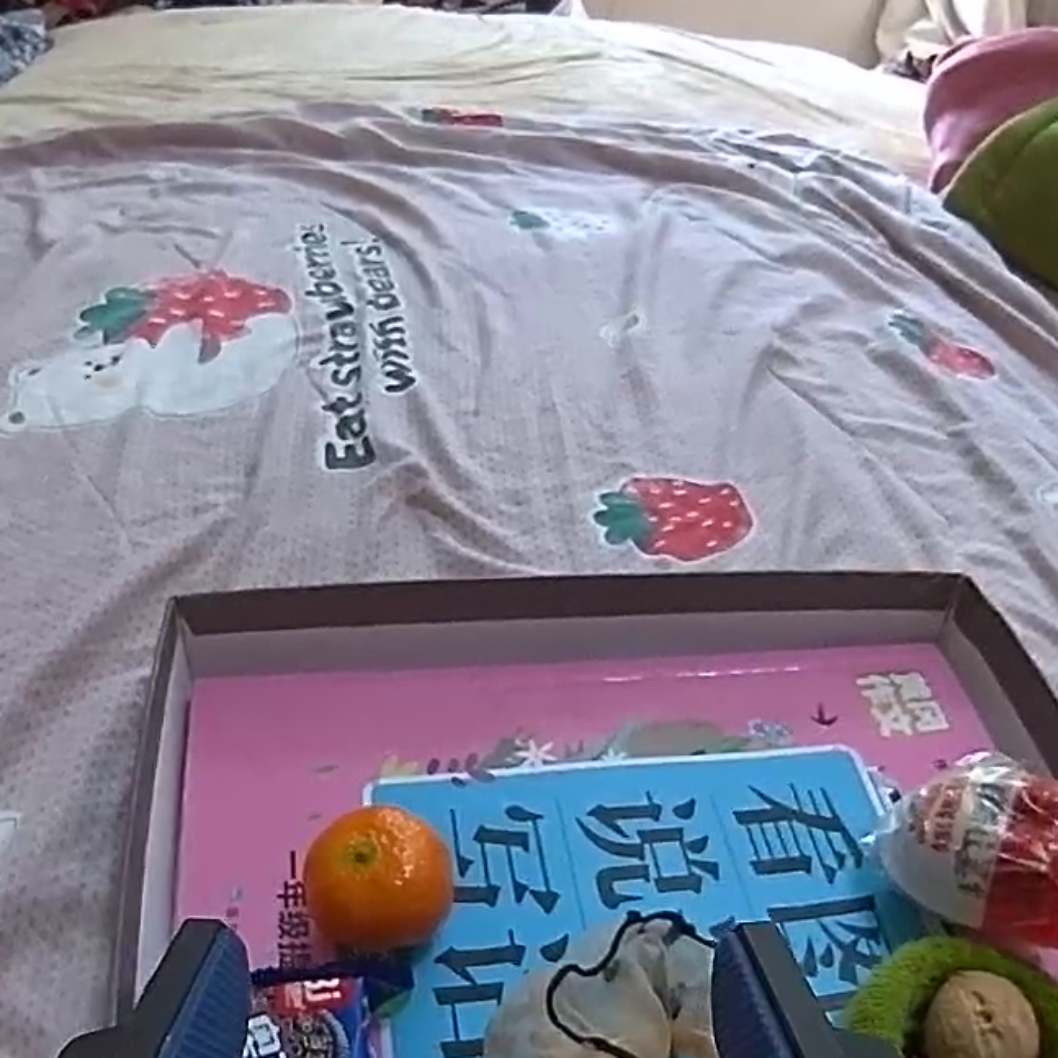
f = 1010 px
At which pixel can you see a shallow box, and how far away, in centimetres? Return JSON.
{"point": [962, 707], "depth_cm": 35}
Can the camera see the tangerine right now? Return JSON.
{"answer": true}
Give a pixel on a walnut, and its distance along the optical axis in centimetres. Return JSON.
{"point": [985, 1032], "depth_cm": 23}
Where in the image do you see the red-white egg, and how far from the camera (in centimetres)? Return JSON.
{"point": [1006, 852], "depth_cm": 25}
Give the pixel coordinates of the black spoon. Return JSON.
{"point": null}
